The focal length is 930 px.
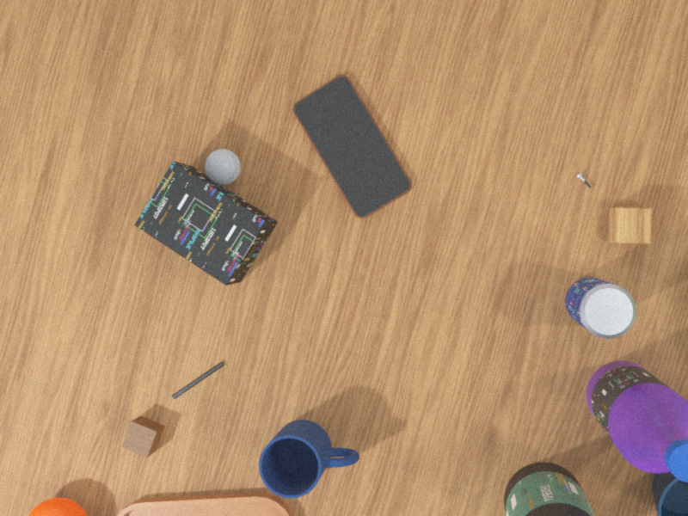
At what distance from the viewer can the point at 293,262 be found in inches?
41.71

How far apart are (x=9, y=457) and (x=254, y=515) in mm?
305

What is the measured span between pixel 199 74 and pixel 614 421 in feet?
1.94

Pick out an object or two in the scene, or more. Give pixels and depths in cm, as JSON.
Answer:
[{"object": "block", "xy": [629, 225], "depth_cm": 97.6}, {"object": "bottle", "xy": [641, 417], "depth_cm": 80.9}, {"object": "cube", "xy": [143, 436], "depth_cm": 105.4}, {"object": "ball", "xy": [223, 167], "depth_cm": 102.6}]

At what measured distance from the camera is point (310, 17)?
3.441 ft

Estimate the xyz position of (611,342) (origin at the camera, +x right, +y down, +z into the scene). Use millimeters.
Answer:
(294, 93, 1018)

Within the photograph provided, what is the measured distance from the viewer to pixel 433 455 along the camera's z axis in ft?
3.43

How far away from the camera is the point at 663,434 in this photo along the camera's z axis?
76.7 cm

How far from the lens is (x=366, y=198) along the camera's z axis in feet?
3.41

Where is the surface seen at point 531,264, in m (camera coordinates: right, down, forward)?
(0.208, 0.007, 1.026)

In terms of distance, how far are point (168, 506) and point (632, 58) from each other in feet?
2.40

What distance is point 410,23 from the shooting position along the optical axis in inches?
40.75

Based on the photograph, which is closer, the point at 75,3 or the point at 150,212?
the point at 150,212

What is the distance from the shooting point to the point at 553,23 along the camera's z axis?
101.6 cm

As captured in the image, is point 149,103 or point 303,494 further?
point 149,103

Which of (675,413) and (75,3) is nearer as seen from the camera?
(675,413)

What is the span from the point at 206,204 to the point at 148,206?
65mm

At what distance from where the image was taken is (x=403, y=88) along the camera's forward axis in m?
1.04
